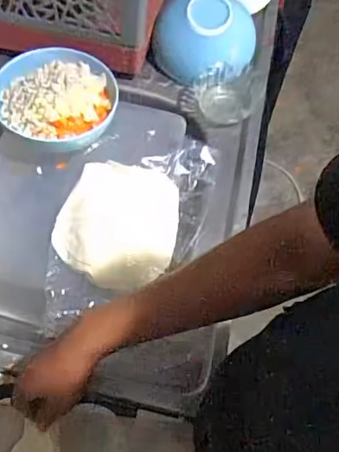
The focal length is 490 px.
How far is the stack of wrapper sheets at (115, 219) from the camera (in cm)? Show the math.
Endpoints: (115, 162), (115, 292)
Real size ≈ 17.8 cm
Size in pixels = 292 - 162 = 130 px
Depth = focal length × real size / size in pixels = 490 × 17.8 / 130 = 67.1 cm
